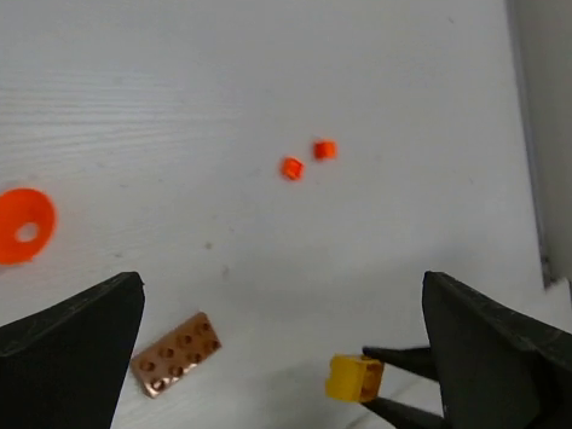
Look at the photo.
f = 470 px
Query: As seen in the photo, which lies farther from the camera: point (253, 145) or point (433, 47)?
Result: point (433, 47)
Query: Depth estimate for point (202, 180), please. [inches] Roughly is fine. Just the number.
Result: 15
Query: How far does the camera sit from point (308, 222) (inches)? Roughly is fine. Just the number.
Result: 17
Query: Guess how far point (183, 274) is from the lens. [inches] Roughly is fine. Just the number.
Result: 14
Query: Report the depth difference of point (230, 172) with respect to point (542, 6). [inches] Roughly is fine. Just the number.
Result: -14
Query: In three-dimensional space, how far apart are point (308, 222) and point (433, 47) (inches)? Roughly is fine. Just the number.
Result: 12
